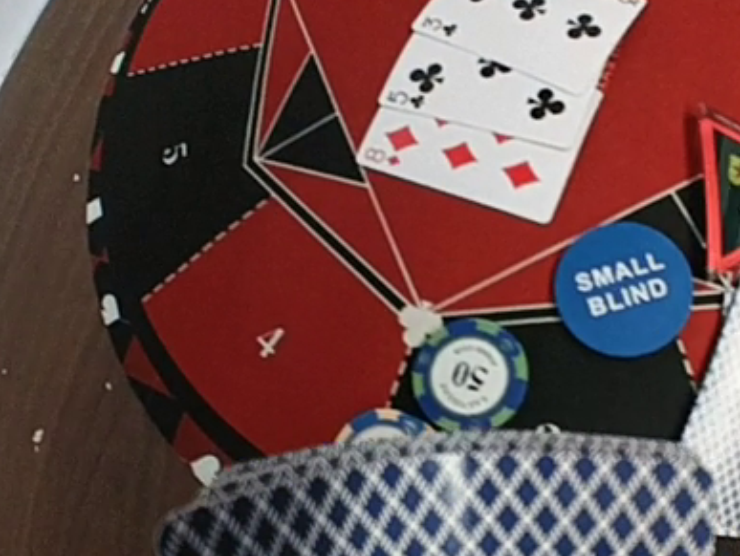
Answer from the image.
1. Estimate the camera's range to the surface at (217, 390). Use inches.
10.1
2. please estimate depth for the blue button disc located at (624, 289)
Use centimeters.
20.8
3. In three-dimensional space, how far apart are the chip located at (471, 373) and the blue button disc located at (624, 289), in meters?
0.060
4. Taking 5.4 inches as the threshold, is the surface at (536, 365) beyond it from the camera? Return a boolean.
True
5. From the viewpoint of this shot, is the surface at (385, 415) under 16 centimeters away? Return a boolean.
False
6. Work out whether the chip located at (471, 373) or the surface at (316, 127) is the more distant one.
surface at (316, 127)
